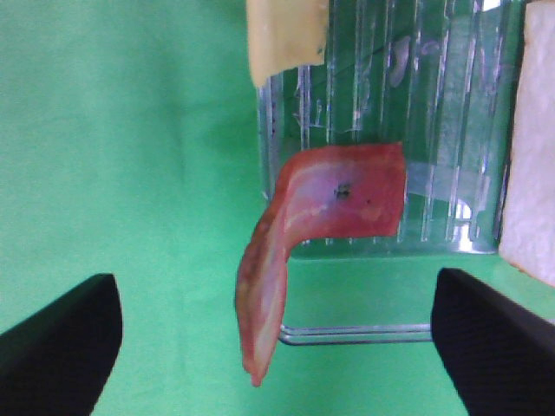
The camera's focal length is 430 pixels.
(1) The cheese at (288, 29): lateral and vertical shift needed to align the TCP? Roughly is fine.
Solution: Shift 0 cm to the right and 7 cm up.
(2) What's the along-axis gap between the gripper tips and the cheese at (288, 29)? Roughly is fine.
Solution: Looks like 5 cm.
(3) am i left of the bread slice at (526, 246)
Yes or no?
Solution: yes
(4) how far forward along the approach axis is the bread slice at (526, 246) relative to the finger tips
Roughly is fine.
Solution: Estimated 5 cm.
